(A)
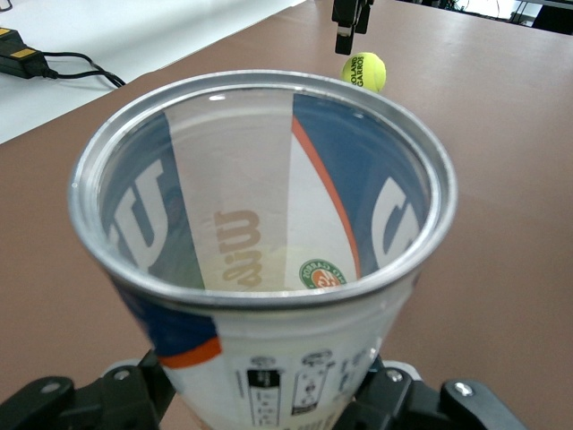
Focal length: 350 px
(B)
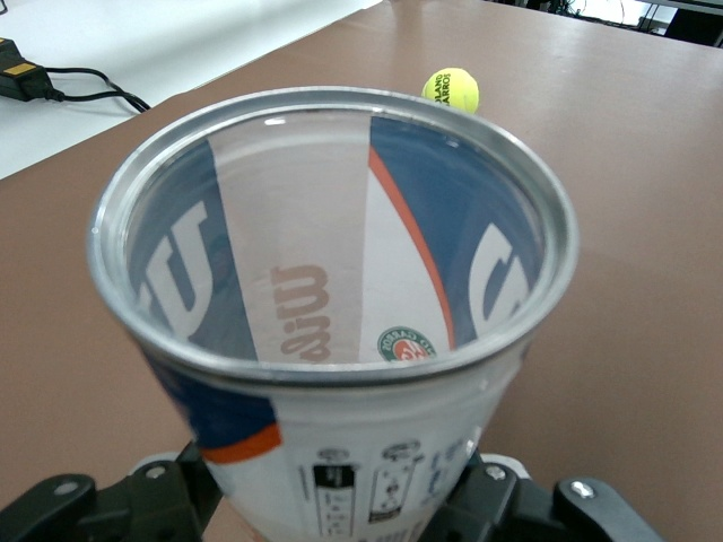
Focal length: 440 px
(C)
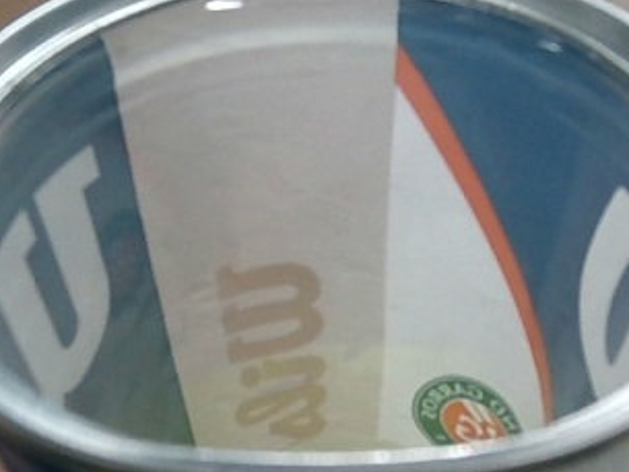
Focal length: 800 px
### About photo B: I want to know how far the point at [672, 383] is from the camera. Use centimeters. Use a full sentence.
In camera coordinates, the point at [672, 383] has a depth of 30.0 cm.

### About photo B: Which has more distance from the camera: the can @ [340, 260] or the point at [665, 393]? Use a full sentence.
Of the point at [665, 393] and the can @ [340, 260], the one with the larger depth is the point at [665, 393].

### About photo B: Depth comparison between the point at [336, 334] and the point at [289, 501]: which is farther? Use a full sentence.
Between the point at [336, 334] and the point at [289, 501], the greater distance from the camera belongs to the point at [336, 334].

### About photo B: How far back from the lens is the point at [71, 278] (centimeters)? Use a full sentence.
The camera is separated from the point at [71, 278] by 33.3 cm.

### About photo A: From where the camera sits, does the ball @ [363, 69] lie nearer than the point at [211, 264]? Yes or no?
No

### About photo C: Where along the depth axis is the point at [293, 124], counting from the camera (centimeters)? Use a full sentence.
The picture puts the point at [293, 124] at a depth of 13.7 cm.

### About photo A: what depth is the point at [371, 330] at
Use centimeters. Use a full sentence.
The camera sees the point at [371, 330] at a depth of 8.2 cm.

